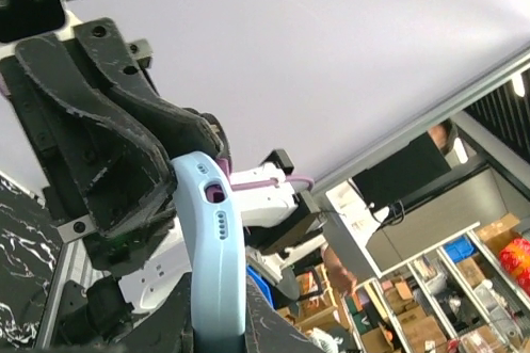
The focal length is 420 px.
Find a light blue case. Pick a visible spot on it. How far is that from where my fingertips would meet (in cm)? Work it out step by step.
Where the fingertips would meet: at (224, 281), depth: about 14.9 cm
Light blue case: at (210, 218), depth: about 10.4 cm
Forward = object depth - fingertip depth = 10.4 - 14.9 = -4.5 cm
Right of the fingertips: about -0.3 cm
Down from the fingertips: about -2.2 cm
Straight-line distance = sqrt(forward^2 + right^2 + down^2) = sqrt((-4.5)^2 + (-0.3)^2 + (-2.2)^2) = 5.0 cm
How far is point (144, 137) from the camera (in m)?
0.154
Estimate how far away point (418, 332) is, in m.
3.705
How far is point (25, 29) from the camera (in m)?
0.218
